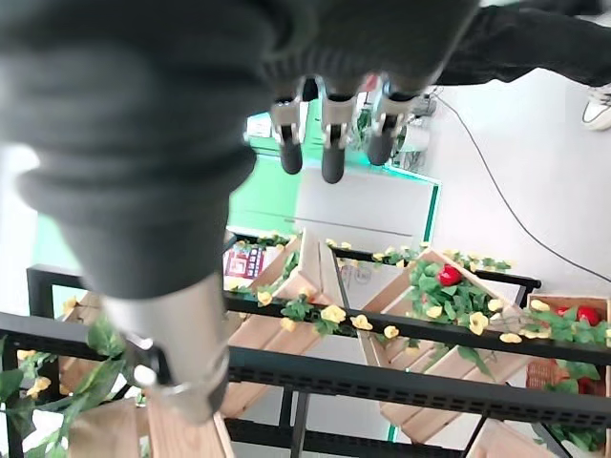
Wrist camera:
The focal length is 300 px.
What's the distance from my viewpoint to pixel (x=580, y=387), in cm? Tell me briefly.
In this image, the depth of pixel (x=580, y=387) is roughly 86.6 centimetres.
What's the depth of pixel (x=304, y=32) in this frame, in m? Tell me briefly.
Pixel (x=304, y=32) sits 0.064 metres from the camera.
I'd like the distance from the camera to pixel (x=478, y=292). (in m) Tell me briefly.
In this image, the depth of pixel (x=478, y=292) is roughly 0.839 metres.
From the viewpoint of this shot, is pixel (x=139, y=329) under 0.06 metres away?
No
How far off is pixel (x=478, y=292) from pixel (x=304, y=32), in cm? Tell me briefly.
Straight-line distance, pixel (x=304, y=32) to pixel (x=478, y=292): 94.9 centimetres.
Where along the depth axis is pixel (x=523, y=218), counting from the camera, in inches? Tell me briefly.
Pixel (x=523, y=218) lies at roughly 51.4 inches from the camera.
